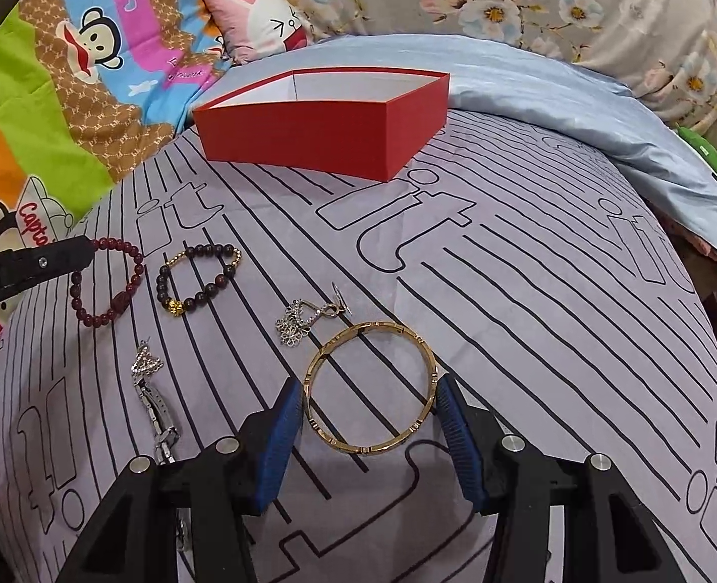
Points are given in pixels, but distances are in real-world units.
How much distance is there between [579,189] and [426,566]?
0.303 meters

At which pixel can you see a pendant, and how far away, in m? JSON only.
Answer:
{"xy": [146, 363], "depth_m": 0.143}

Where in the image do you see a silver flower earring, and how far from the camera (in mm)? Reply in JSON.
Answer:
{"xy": [300, 322], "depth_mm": 156}

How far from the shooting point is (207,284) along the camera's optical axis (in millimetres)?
171

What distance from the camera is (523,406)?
0.116 m

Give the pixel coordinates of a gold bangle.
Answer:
[371, 391]

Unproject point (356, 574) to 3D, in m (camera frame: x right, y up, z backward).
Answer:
(-0.002, -0.101, -0.078)

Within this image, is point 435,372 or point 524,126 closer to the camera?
point 435,372

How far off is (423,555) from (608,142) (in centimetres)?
50.9

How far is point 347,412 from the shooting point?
0.124 m

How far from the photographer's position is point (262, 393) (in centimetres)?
13.2

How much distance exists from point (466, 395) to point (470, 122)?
0.342 metres

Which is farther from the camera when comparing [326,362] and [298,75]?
[298,75]

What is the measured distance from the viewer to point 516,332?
140mm

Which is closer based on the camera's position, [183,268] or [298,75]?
[183,268]

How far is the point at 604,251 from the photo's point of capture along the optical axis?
0.171 metres

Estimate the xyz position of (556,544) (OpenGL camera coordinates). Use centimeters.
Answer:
(7.7, -9.8, -7.3)

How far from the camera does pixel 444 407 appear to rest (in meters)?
0.106

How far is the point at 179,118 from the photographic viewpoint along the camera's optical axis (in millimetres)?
433

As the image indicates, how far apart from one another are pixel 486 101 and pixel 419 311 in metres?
0.354
